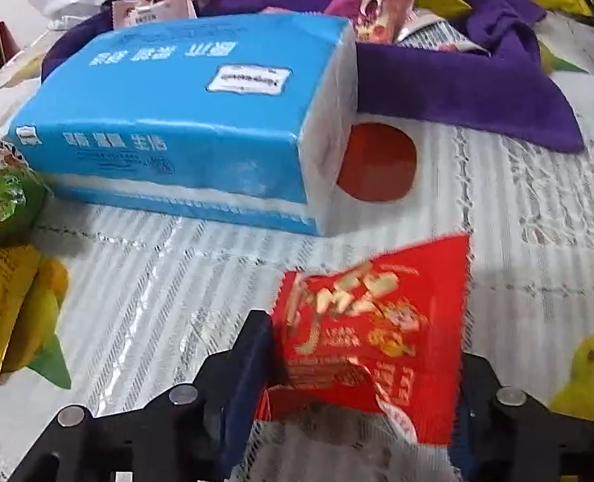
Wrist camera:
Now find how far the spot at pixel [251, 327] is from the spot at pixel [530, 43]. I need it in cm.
21.7 centimetres
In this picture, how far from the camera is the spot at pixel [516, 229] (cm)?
Somewhere near 14.2 centimetres.
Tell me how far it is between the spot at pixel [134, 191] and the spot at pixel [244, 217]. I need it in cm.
Estimated: 5.2 centimetres.
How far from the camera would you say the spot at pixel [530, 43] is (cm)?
Its depth is about 17.7 centimetres.
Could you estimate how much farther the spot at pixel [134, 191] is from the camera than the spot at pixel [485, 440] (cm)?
by 9.5 centimetres
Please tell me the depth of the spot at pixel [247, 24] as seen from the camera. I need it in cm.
Roughly 14.7 centimetres from the viewpoint.
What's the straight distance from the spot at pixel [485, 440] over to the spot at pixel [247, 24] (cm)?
approx 16.8 centimetres
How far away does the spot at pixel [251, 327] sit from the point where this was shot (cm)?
Roughly 10.4 centimetres from the viewpoint.
